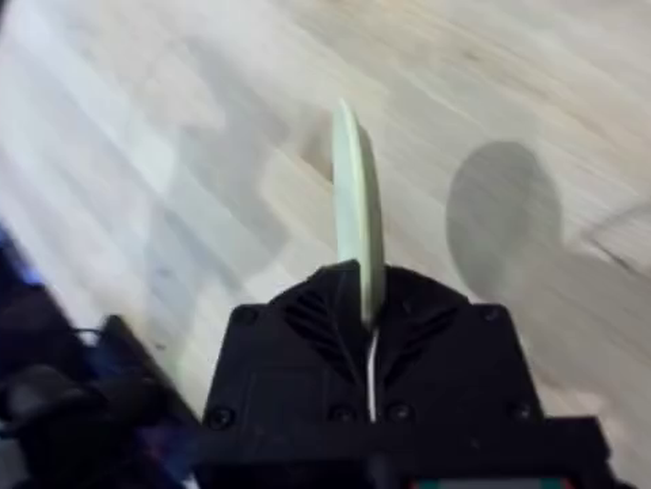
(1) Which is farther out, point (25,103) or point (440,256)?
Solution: Point (25,103).
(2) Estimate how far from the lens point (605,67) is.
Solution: Approximately 0.31 metres.
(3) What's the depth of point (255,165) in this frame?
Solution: Approximately 0.48 metres.
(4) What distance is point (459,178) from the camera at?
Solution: Approximately 0.37 metres.
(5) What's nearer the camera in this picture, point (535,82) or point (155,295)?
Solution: Point (535,82).
